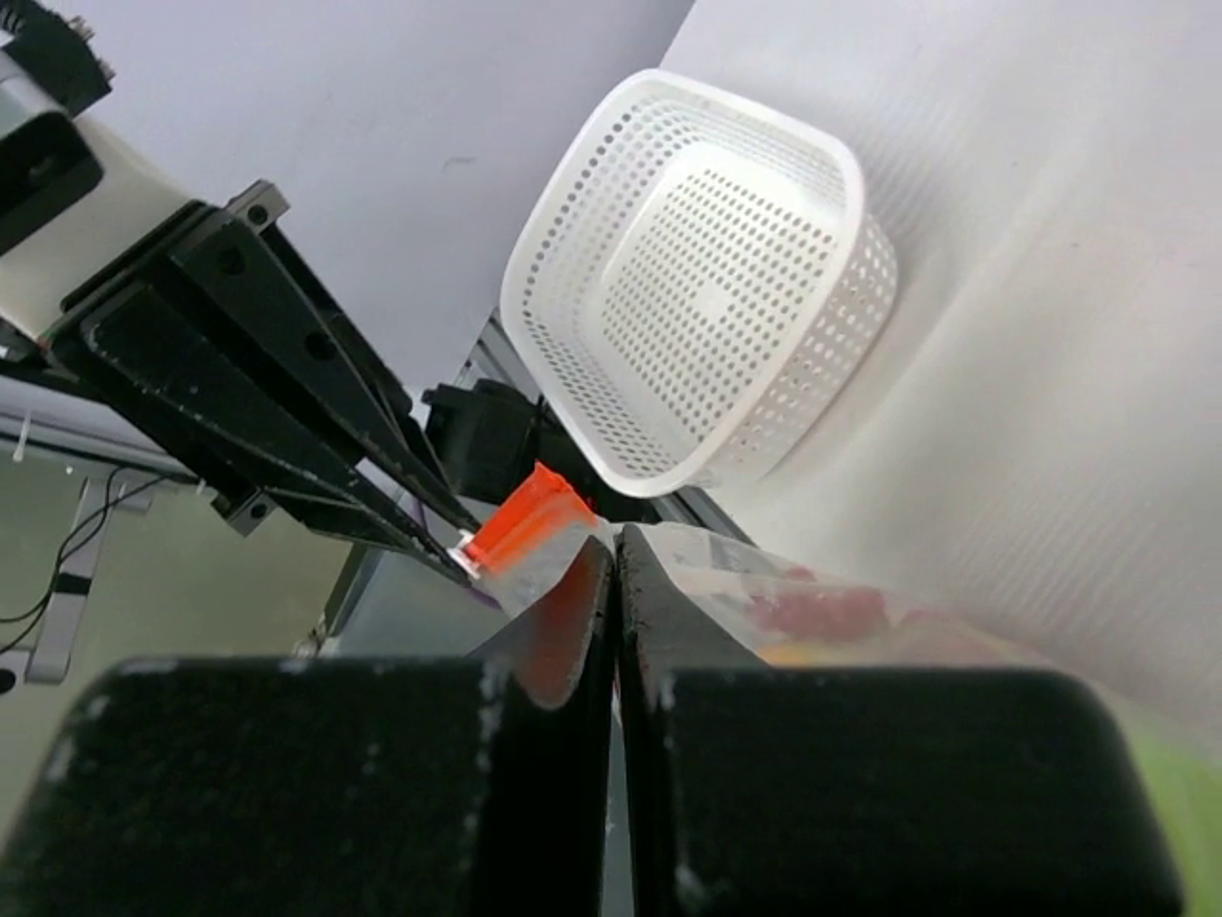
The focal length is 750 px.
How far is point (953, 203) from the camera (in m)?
0.436
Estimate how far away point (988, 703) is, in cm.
4.1
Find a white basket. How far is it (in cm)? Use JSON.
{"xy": [697, 291], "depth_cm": 59.5}
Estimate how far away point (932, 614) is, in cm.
37.4
